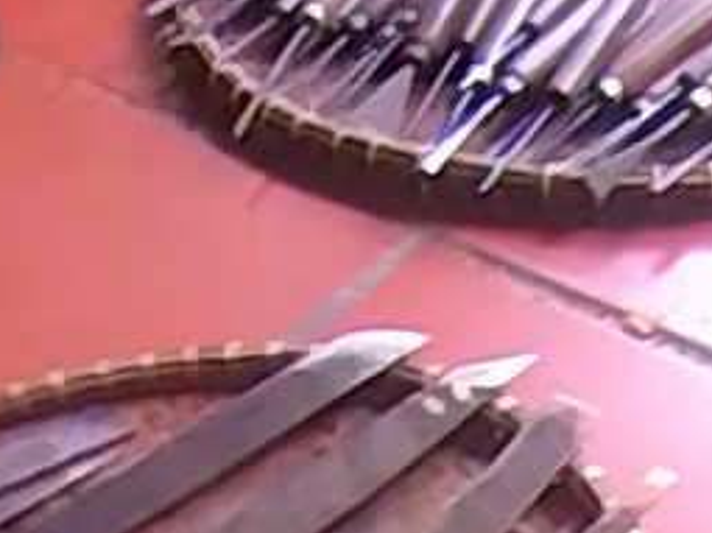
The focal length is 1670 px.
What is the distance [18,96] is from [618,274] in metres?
0.340

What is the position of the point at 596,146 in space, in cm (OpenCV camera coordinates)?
(11.0, -5.5, 76.2)

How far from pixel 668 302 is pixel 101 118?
1.095 feet

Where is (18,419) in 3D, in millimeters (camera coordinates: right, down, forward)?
(-131, 60, 686)

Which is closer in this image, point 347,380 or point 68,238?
point 347,380

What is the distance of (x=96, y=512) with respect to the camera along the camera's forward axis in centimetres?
65.4

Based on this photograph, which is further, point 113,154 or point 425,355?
point 113,154

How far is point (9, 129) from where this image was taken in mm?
881

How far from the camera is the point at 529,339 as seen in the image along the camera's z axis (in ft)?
2.217

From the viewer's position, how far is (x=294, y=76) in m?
0.865

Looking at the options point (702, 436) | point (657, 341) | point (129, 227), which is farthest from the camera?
point (129, 227)

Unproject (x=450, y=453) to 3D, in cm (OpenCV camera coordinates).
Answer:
(3.6, 7.1, 63.5)

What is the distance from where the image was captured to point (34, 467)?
673 millimetres

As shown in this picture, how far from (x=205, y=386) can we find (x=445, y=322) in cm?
10.0

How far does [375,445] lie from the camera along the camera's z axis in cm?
64.3

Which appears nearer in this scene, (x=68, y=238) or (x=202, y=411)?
(x=202, y=411)

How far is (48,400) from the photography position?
0.689m

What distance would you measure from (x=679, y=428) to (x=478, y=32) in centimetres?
28.1

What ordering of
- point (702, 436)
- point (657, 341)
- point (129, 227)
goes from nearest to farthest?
point (702, 436), point (657, 341), point (129, 227)

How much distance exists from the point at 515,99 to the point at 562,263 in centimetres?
10.7

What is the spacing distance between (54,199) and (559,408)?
1.142 ft

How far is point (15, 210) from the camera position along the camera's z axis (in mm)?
873

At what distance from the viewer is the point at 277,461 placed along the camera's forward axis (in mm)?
653
